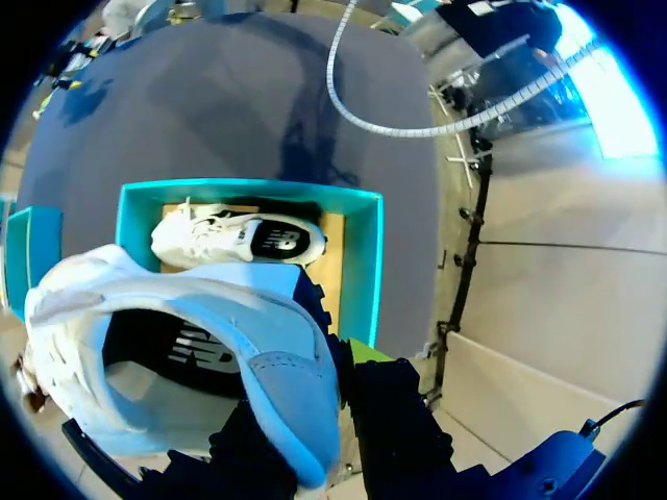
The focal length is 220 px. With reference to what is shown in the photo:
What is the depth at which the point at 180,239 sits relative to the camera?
0.871ft

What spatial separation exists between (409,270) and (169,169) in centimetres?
54.8

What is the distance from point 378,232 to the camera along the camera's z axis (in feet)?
0.94

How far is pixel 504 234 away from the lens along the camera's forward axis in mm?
1163

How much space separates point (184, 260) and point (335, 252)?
26.4 cm

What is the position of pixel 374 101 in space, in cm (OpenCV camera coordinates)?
(10.2, -36.5, 42.5)

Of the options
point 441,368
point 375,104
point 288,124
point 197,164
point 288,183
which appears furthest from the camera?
point 441,368

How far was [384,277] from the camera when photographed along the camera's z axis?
0.45m

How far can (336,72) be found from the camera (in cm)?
39.6

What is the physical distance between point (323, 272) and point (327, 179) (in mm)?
177

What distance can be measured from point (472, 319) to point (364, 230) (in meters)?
1.37

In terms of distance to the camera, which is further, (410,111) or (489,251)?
(489,251)

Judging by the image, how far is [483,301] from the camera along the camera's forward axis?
1.21m

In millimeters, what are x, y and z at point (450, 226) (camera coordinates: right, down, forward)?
(874, -210, 1447)

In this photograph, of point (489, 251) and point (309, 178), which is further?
point (489, 251)

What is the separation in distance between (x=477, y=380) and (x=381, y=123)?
150.8cm

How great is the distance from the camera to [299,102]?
38.2 cm

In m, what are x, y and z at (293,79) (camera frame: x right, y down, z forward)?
(-0.086, -0.393, 0.373)

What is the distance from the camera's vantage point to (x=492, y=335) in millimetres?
1024

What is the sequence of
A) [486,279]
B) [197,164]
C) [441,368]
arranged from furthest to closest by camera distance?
[441,368], [486,279], [197,164]

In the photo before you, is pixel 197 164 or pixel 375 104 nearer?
pixel 197 164

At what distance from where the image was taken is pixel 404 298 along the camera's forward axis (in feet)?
1.52

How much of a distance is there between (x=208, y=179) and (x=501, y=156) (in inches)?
80.63
